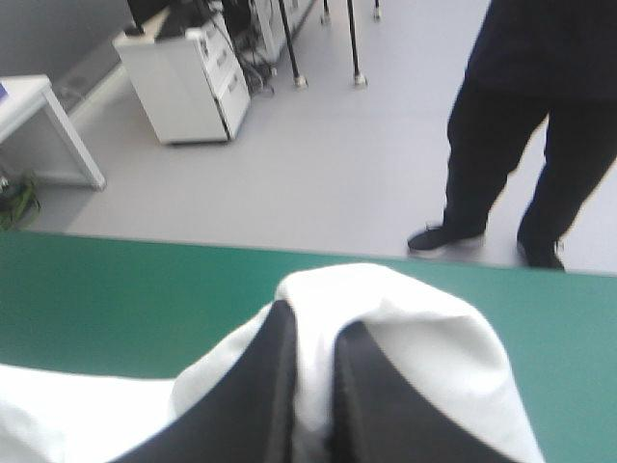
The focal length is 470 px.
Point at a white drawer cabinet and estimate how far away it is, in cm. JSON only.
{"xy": [188, 81], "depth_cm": 224.5}
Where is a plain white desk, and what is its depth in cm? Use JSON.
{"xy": [40, 107], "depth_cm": 199.4}
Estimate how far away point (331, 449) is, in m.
0.096
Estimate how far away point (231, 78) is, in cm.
246.9
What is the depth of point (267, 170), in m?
2.234
